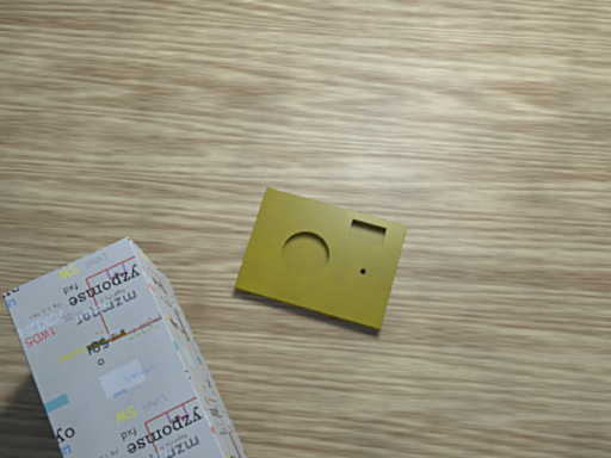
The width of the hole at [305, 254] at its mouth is 44 mm.
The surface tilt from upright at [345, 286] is 90 degrees.
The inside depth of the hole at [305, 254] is 7 mm.
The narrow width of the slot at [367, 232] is 18 mm.
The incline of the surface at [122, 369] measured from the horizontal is 0 degrees.
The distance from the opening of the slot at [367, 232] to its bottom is 9 mm.
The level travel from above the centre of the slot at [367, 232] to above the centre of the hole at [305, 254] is 61 mm.
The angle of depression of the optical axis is 74 degrees.
